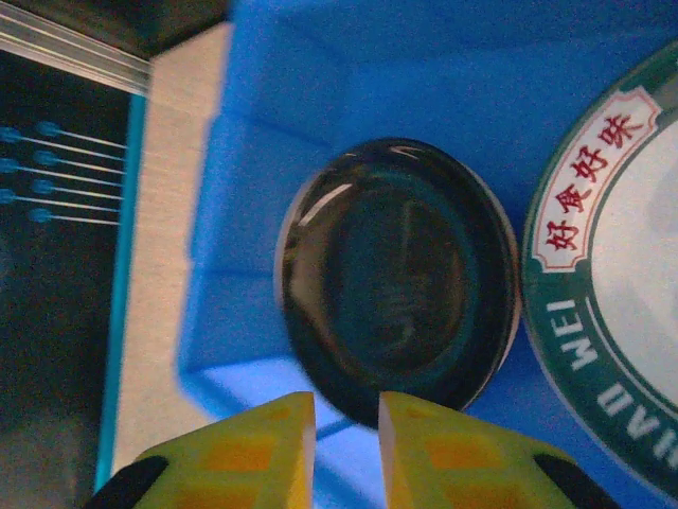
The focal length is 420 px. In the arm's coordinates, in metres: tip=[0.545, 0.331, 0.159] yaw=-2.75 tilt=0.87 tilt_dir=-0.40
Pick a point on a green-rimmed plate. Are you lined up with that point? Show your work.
Green-rimmed plate: pixel (609, 306)
Going straight down, the gripper lands at: (536, 353)
Error right in the picture ≈ 0.036 m
Error up in the picture ≈ 0.023 m
Picture right, in the arm's axes = (cos(yaw), sin(yaw)) = (cos(-2.75), sin(-2.75)) = (-0.924, -0.382)
Picture up, in the arm's axes = (-sin(yaw), cos(yaw)) = (0.382, -0.924)
Move = error right × picture right + error up × picture up = 0.036 × (-0.924, -0.382) + 0.023 × (0.382, -0.924) = (-0.024, -0.035) m
Target = tip + move = (0.545, 0.331) + (-0.024, -0.035) = (0.521, 0.296) m
Length of the move = √((-0.024)² + (-0.035)²) = 0.042 m
Lined up (within 0.02 m)? 0.042 ≥ 0.02, so no
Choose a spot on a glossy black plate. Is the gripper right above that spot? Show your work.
Glossy black plate: pixel (396, 276)
Going straight down, the gripper lands at: (536, 353)
Error right in the picture ≈ -0.057 m
Error up in the picture ≈ 0.040 m
Picture right, in the arm's axes = (cos(yaw), sin(yaw)) = (cos(-2.75), sin(-2.75)) = (-0.924, -0.382)
Picture up, in the arm's axes = (-sin(yaw), cos(yaw)) = (0.382, -0.924)
Move = error right × picture right + error up × picture up = -0.057 × (-0.924, -0.382) + 0.040 × (0.382, -0.924) = (0.068, -0.015) m
Target = tip + move = (0.545, 0.331) + (0.068, -0.015) = (0.613, 0.316) m
Length of the move = √(0.068² + (-0.015)²) = 0.070 m
Lined up (within 0.02 m)? 0.070 ≥ 0.02, so no
